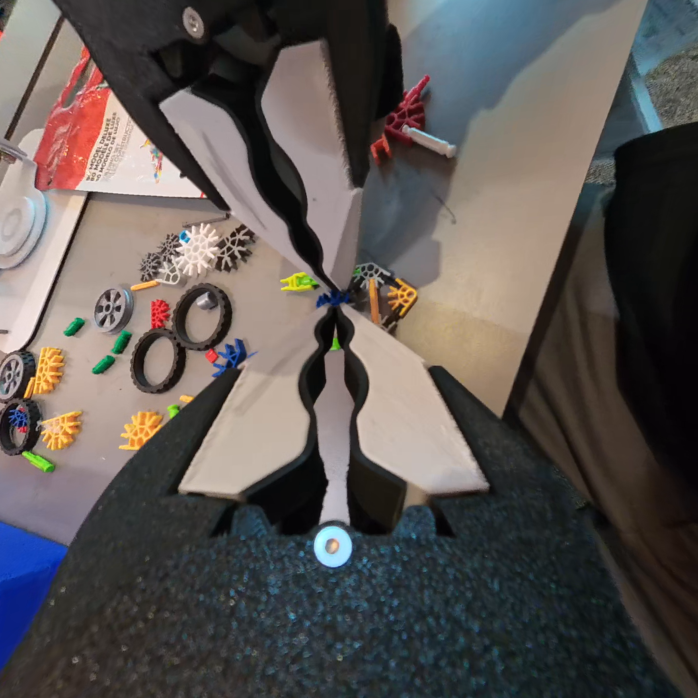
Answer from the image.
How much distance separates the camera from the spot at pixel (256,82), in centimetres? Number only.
11.4

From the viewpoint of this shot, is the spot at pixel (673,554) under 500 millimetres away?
yes

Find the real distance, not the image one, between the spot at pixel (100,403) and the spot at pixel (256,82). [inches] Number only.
9.1

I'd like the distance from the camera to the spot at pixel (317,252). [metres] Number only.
0.151

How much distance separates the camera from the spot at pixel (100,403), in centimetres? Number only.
22.9

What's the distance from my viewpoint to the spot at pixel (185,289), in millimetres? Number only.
220

